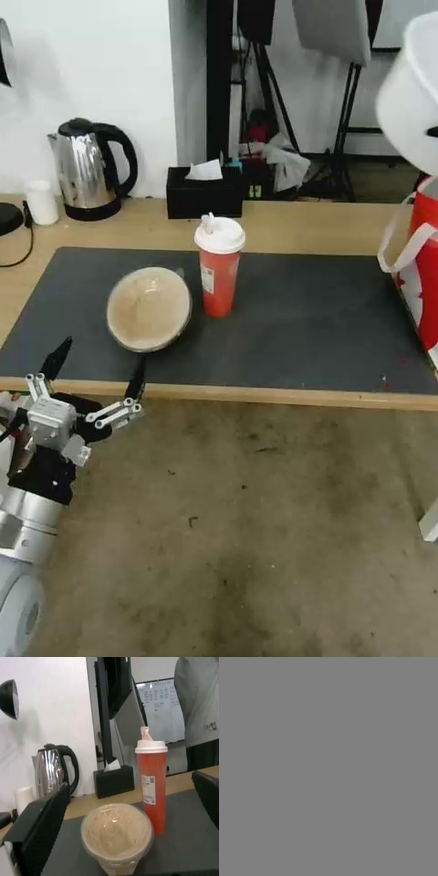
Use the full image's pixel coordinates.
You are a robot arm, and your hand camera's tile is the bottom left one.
Question: Say the depth of the cup at [152, 785]. Report lengths in mm.
Answer: 375 mm

Question: quick check: the tan bowl at [117, 833] or the spot at [108, 851] closer to cam?
Answer: The spot at [108, 851]

Question: Which sits further from the lens, the spot at [194, 739] or the spot at [191, 852]?
Answer: The spot at [194, 739]

Question: Using depth, how far is the cup at [152, 785] from the tan bowl at [117, 833] (mm)?
Answer: 129 mm

Question: Tell me: the spot at [192, 725] or the spot at [116, 699], which is nearer the camera?
Answer: The spot at [116, 699]

